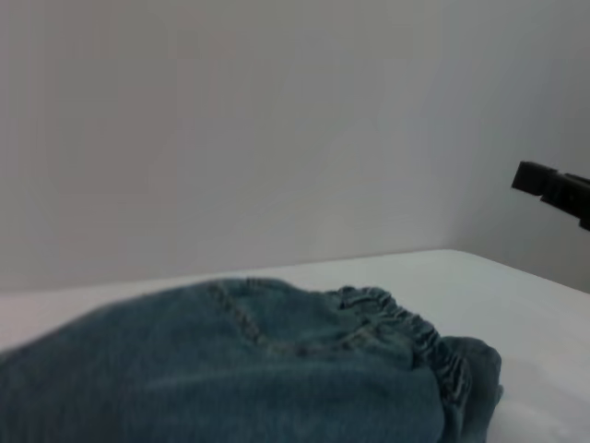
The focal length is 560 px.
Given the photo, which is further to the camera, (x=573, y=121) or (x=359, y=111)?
(x=573, y=121)

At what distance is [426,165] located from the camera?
712 millimetres

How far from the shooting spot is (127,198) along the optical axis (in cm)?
48.4

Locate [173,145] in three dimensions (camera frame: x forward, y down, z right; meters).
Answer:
(0.495, -0.069, -0.100)

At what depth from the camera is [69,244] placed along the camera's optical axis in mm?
466

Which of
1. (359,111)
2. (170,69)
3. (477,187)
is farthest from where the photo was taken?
(477,187)

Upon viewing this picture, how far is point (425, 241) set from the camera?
2.491 feet

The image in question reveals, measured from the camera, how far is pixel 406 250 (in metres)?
0.739

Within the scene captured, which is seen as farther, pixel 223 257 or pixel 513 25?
pixel 513 25

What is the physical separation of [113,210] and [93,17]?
0.507 ft

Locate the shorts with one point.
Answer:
(231, 370)

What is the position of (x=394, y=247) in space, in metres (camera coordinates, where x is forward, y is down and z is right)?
(0.724, 0.032, 0.138)

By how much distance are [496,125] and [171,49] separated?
492 mm

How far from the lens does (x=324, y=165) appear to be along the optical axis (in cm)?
60.9

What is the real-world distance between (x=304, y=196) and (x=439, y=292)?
0.174m

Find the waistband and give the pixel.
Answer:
(406,327)

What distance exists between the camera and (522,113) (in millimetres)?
806

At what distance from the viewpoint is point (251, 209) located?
0.568 metres

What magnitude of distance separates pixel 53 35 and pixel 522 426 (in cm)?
41.5
